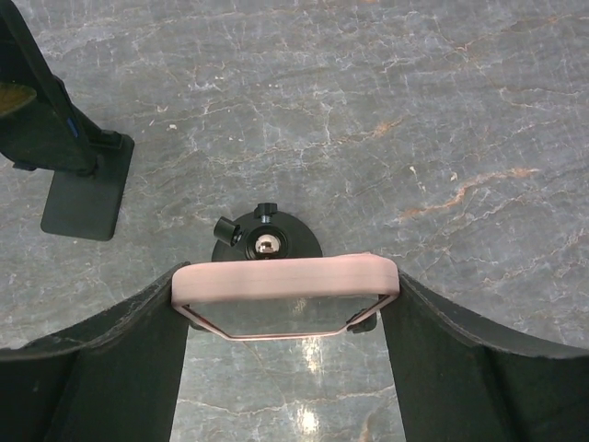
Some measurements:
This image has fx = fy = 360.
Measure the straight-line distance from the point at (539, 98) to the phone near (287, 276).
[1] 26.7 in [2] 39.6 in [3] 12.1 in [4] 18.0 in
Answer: [4]
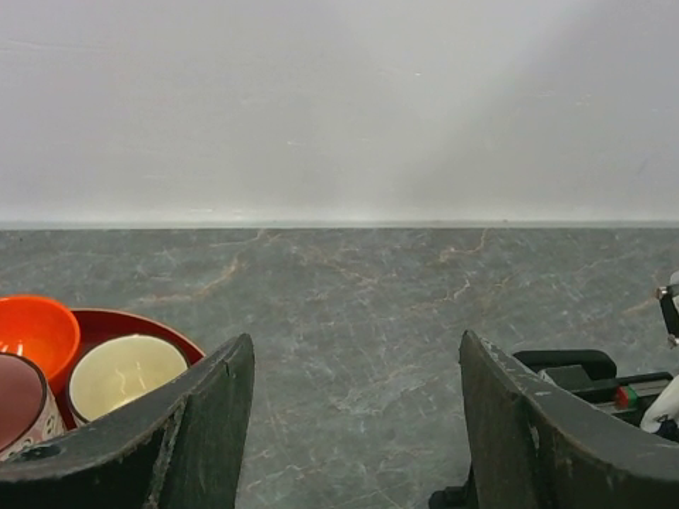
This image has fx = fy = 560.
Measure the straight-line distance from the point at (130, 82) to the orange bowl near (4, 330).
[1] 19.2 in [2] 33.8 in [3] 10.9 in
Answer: [3]
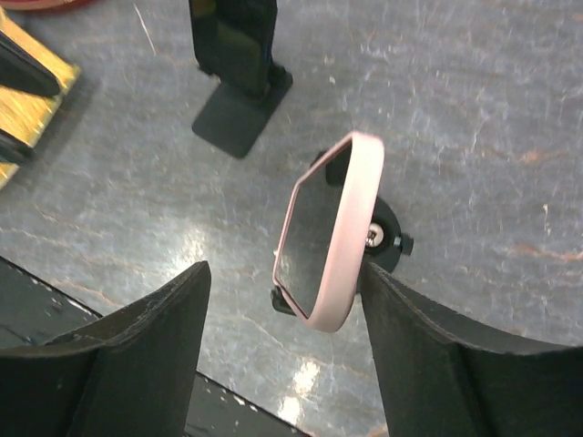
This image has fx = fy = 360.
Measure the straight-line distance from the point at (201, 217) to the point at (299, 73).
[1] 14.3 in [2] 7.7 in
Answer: [2]
